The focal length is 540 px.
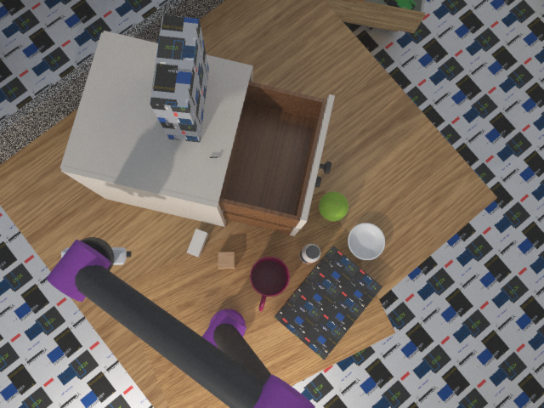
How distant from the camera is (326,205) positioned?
127.0 centimetres

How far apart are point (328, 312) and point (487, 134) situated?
1161 millimetres

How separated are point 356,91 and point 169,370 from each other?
825mm

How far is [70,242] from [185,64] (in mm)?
653

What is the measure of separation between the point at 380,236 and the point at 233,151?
41.9cm

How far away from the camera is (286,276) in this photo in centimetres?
124.8

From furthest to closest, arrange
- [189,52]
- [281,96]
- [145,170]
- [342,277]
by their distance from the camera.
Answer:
1. [342,277]
2. [281,96]
3. [145,170]
4. [189,52]

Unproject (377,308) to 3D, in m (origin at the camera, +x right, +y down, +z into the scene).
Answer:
(0.255, 0.250, 1.297)

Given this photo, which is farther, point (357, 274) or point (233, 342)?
point (357, 274)

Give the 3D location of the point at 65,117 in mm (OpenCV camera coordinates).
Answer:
(-513, -215, 1342)

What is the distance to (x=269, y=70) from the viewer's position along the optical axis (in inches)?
54.40

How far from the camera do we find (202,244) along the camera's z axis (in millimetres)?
1271

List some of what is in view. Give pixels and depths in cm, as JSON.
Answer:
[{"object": "box", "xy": [180, 78], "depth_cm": 83.5}, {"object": "mug", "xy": [269, 278], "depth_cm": 129.4}, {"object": "book", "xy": [328, 302], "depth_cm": 126.0}, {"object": "bottle", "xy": [309, 253], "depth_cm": 120.3}]

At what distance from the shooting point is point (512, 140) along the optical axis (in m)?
2.041

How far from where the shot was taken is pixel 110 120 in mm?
1024

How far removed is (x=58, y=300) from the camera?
1886mm

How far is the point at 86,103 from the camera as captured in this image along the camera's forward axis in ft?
3.371
